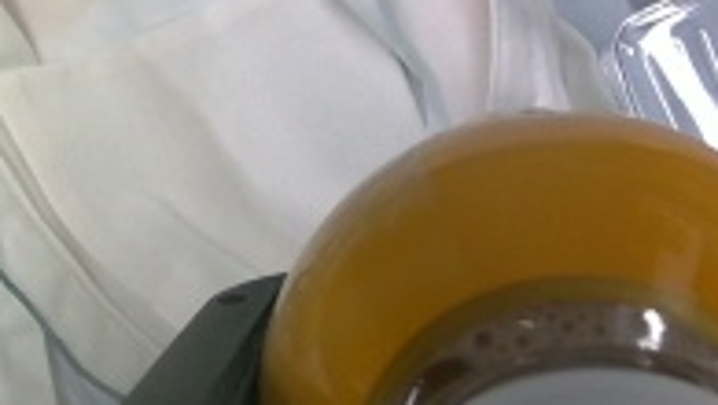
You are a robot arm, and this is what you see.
Estimate the distance between the camera and point x=196, y=403.
Answer:
3.1 in.
From this vantage point, how far off is point x=572, y=200?
Answer:
2.9 in.
What distance is point x=108, y=215 from the camera at?
Answer:
12.3 in.
Say the depth of point x=624, y=20.
Answer:
11.8 in.
From where this photo was taken, how far away is point x=64, y=174?
Answer:
12.2 in.
How far off is point x=193, y=230 from whoever took this picture?
Answer:
12.9 in.
Any idea how far point x=193, y=230 is from point x=572, y=200?
Answer:
10.5 in.
